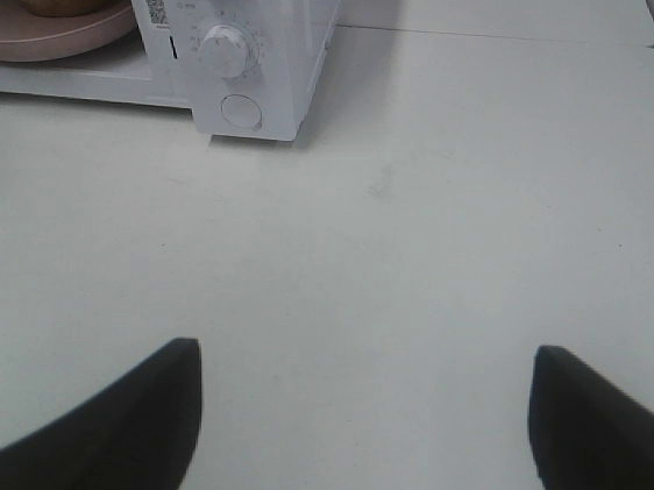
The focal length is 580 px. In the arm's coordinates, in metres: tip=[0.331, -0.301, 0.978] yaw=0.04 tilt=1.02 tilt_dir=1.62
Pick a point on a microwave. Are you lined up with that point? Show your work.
Microwave: at (228, 48)
Going straight down, the gripper lands: below the picture
Gap right in the picture ≈ -0.107 m
Gap up in the picture ≈ 0.340 m
Picture right, in the arm's axes = (cos(yaw), sin(yaw)) = (cos(0.04), sin(0.04)) = (0.999, 0.040)
Picture up, in the arm's axes = (-sin(yaw), cos(yaw)) = (-0.040, 0.999)
Move = gap right × picture right + gap up × picture up = -0.107 × (0.999, 0.040) + 0.340 × (-0.040, 0.999) = (-0.120, 0.335) m
New position = tip + move = (0.331, -0.301) + (-0.120, 0.335) = (0.211, 0.034) m
Length of the move = √((-0.120)² + 0.335²) = 0.356 m
Lined up (within 0.02 m)? 0.356 ≥ 0.02, so no
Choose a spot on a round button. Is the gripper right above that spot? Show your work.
Round button: at (241, 112)
Going straight down, the gripper lands: below the picture
Gap right in the picture ≈ -0.111 m
Gap up in the picture ≈ 0.349 m
Picture right, in the arm's axes = (cos(yaw), sin(yaw)) = (cos(0.04), sin(0.04)) = (0.999, 0.040)
Picture up, in the arm's axes = (-sin(yaw), cos(yaw)) = (-0.040, 0.999)
Move = gap right × picture right + gap up × picture up = -0.111 × (0.999, 0.040) + 0.349 × (-0.040, 0.999) = (-0.125, 0.344) m
New position = tip + move = (0.331, -0.301) + (-0.125, 0.344) = (0.206, 0.043) m
Length of the move = √((-0.125)² + 0.344²) = 0.366 m
Lined up (within 0.02 m)? 0.366 ≥ 0.02, so no
